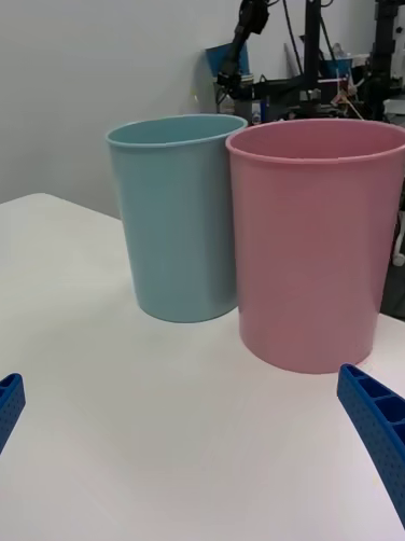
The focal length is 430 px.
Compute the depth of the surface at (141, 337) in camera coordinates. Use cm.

50.5

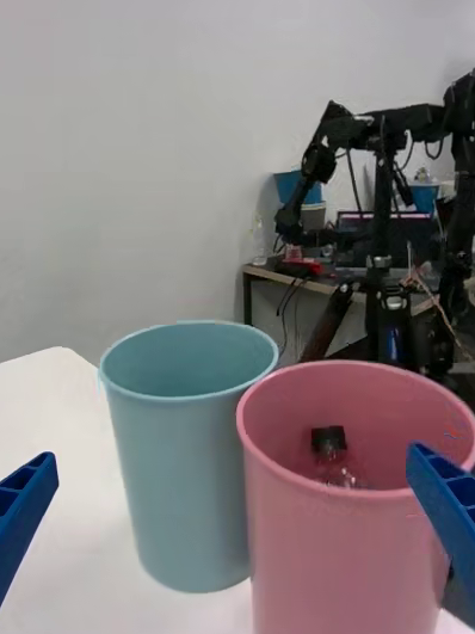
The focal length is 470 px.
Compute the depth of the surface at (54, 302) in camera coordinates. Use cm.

150.3

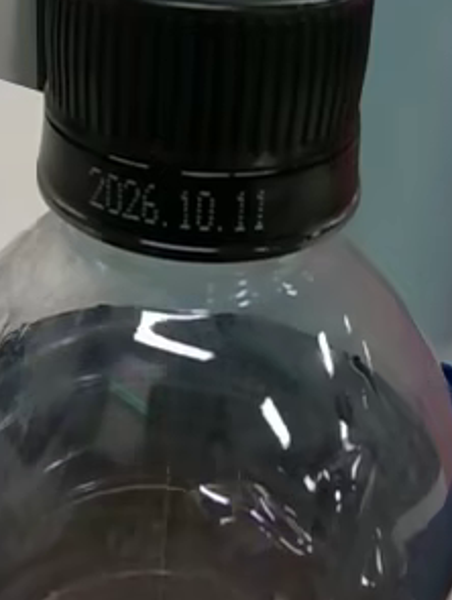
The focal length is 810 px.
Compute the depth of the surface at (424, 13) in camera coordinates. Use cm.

20.0

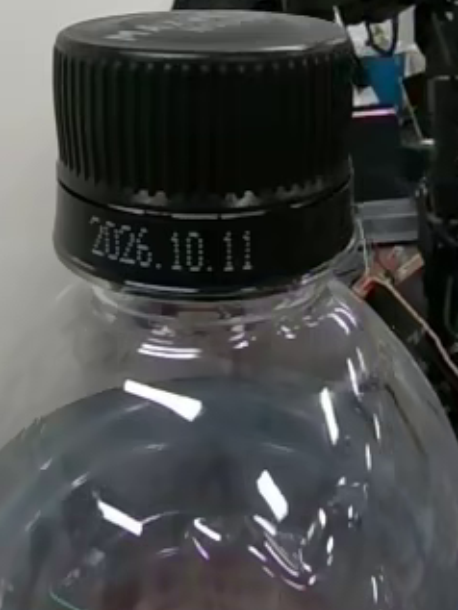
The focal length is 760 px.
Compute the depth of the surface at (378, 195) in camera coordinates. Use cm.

172.6

